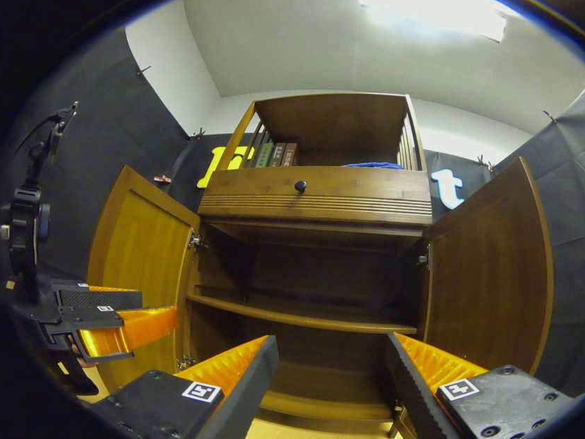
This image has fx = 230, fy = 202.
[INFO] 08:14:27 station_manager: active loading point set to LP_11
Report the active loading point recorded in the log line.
The active loading point is LP_11.
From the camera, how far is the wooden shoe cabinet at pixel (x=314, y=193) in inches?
19.5 in from the camera.
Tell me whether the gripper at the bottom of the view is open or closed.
It is open
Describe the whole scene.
A brown wooden cabinet with a drawer, two lower doors and an upper shelf stands in front of dark wall coverings, with a yellow letter-like shape and a light blue letter t on either side. A few book-like items and something blue sit on the upper shelf, while the lower shelves look empty. Black and orange gripper fingers reach in from the bottom, and another similar gripper is visible on the left.
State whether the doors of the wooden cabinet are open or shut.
Both wide open
